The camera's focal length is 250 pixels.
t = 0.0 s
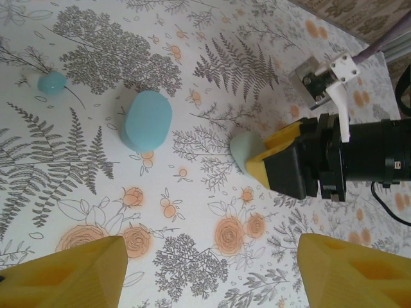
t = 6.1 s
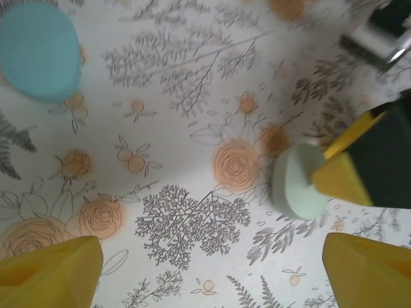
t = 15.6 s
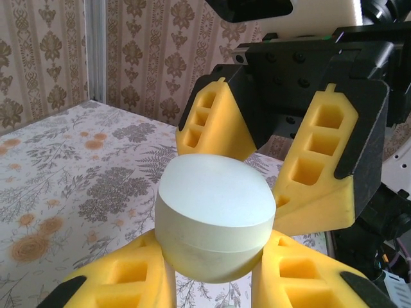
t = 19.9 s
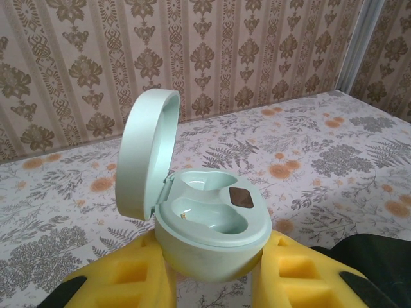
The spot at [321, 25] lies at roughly 75.6cm from the camera.
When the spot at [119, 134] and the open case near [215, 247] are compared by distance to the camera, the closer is the open case near [215, 247].
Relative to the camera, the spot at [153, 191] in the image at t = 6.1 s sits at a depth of 17.9cm.
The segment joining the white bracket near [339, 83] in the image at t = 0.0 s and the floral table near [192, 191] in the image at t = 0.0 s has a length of 17.0cm.
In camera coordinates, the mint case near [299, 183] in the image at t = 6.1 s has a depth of 18.4cm.
